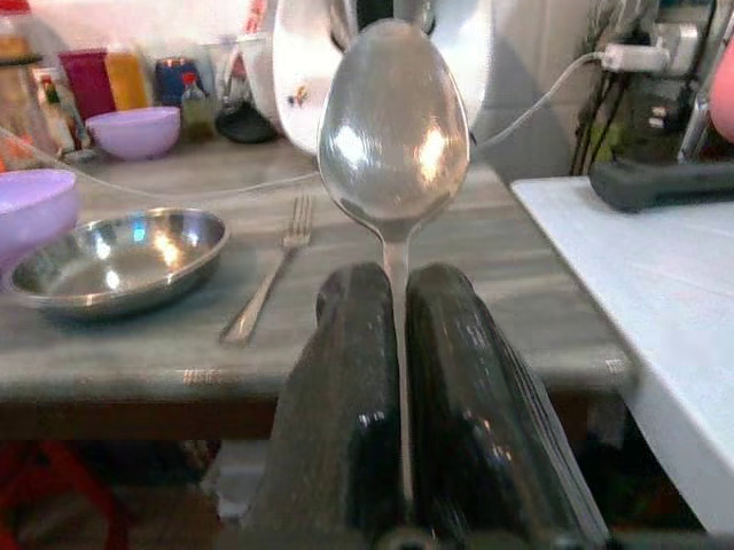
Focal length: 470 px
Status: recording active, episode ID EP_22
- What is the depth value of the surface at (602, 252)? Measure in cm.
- About 36.2 cm
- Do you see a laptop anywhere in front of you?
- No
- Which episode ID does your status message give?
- EP_22
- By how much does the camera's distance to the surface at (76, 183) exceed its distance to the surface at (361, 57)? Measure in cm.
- About 26.3 cm
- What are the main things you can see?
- Spoon, fork, metal bowl, purple bowls, bottles
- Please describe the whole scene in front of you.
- My dark gripper is holding a shiny metal spoon upright in front of a grey countertop. A fork and a shallow metal bowl rest on the counter, with purple bowls and various bottles and containers to the left and behind. A white surface is on the right, and a white cable runs across the back.
